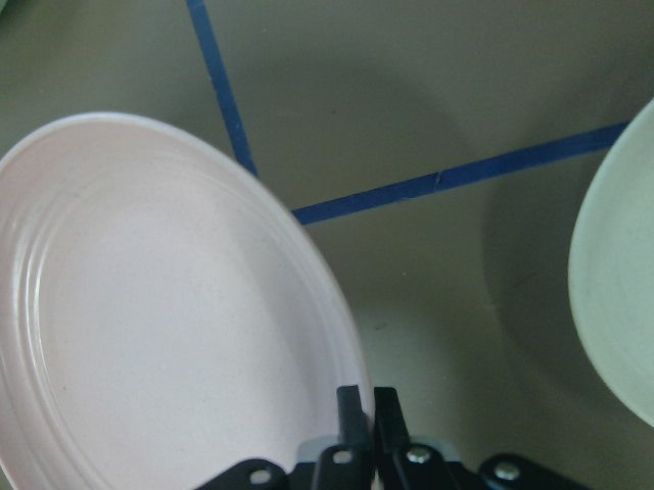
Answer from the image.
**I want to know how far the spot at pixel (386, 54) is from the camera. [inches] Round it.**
Estimated at 9 in.

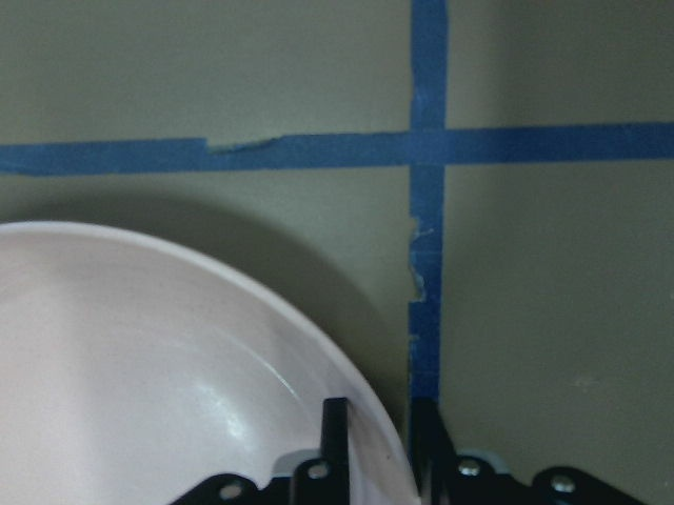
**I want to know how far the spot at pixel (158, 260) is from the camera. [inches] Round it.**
Estimated at 6 in.

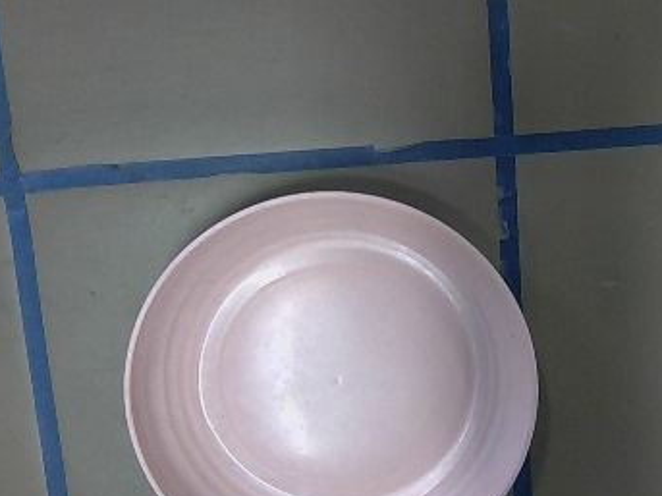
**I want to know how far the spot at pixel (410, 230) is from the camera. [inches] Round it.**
Estimated at 18 in.

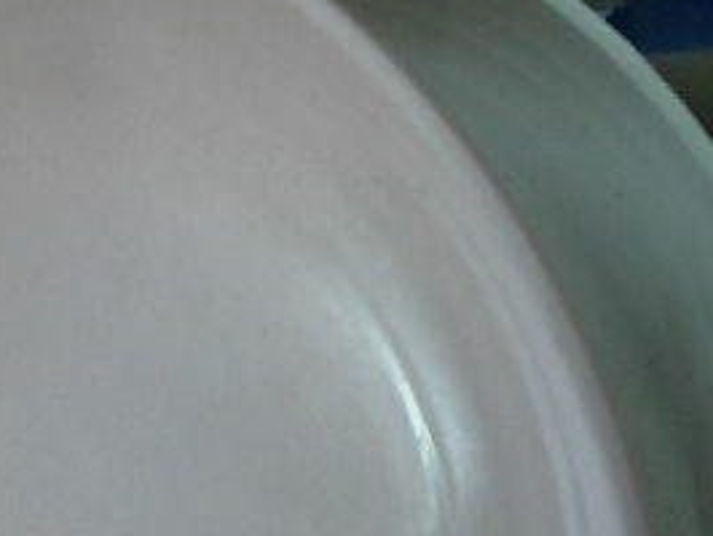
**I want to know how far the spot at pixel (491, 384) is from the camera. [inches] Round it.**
Estimated at 7 in.

